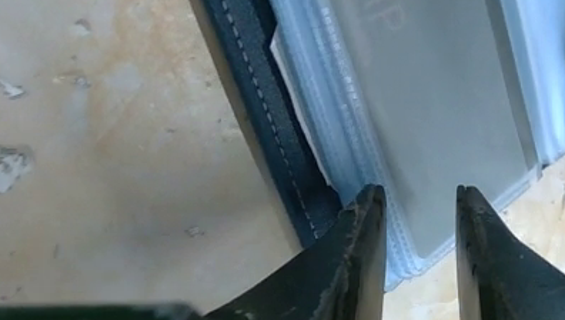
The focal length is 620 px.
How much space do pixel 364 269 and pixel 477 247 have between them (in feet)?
0.07

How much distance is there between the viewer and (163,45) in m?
0.13

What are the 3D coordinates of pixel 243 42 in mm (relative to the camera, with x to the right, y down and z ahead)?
(-8, -25, 136)

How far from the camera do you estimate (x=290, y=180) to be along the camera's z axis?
0.489 feet

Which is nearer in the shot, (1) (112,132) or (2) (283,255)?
(1) (112,132)

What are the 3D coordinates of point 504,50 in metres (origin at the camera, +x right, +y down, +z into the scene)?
(0.063, -0.031, 0.166)

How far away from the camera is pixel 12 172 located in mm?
127

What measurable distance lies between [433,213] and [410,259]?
0.044ft

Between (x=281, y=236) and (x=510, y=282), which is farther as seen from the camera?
(x=281, y=236)

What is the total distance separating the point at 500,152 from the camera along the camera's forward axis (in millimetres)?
172

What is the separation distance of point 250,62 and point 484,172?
0.250 ft

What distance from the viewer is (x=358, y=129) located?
0.15 metres

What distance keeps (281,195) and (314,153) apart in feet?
0.04

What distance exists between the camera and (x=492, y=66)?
16.5cm

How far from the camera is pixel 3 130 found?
125 millimetres

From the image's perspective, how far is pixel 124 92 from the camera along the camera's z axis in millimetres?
133

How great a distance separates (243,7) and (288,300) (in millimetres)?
72

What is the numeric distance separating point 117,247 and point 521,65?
0.382 ft

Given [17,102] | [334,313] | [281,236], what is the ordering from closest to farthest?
1. [334,313]
2. [17,102]
3. [281,236]

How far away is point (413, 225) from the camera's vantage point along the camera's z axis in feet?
0.52

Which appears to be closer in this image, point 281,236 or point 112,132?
point 112,132

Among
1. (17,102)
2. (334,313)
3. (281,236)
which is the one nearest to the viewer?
(334,313)

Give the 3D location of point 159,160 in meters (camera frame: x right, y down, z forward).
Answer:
(-0.025, 0.000, 0.139)
